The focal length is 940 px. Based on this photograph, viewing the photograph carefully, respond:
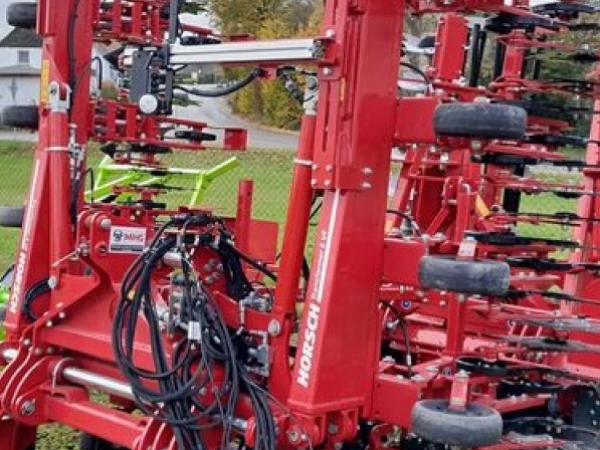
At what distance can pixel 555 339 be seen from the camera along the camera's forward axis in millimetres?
4539

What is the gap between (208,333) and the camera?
3.50m

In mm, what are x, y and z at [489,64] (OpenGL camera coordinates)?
(1855, 1569, -9353)

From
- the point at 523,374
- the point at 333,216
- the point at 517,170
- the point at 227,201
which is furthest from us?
the point at 227,201

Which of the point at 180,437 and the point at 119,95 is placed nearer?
the point at 180,437

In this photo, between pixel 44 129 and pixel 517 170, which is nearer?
pixel 44 129

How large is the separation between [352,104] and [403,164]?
2224 millimetres

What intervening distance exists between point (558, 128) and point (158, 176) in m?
2.17

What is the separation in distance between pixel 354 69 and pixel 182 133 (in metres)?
1.52

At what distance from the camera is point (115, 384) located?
3852 mm

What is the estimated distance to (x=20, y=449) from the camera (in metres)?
4.29

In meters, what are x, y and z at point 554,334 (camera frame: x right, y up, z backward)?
(1.30, -0.56, -4.90)

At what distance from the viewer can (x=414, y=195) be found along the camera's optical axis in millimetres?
5606

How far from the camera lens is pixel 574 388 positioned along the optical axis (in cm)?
497

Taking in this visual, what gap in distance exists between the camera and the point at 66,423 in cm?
396

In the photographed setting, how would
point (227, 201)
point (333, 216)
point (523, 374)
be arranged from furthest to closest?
point (227, 201) > point (523, 374) > point (333, 216)

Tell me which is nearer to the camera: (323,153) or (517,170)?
(323,153)

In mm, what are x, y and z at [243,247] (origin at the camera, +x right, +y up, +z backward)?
(-263, -105, -4386)

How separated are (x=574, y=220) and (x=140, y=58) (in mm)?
2221

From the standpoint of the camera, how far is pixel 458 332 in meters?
3.61

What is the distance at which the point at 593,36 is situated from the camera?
471 inches

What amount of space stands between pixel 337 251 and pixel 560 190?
184cm

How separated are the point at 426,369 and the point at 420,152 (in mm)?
1722
